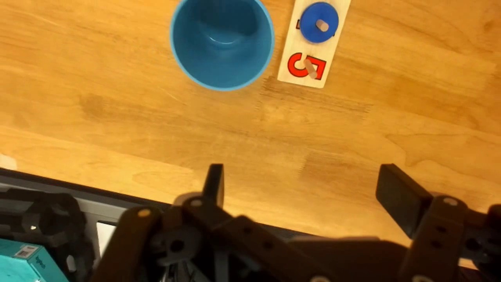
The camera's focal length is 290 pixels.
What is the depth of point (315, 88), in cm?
33.9
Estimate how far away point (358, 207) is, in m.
0.420
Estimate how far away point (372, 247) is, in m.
0.092
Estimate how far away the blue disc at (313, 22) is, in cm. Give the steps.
True span: about 3.8 cm
Edge pixels: (299, 22), (338, 22)
Span in the image = 338 - 299 = 39 px
Depth = focal length * true span / span in the image = 290 * 3.8 / 39 = 28.3 cm
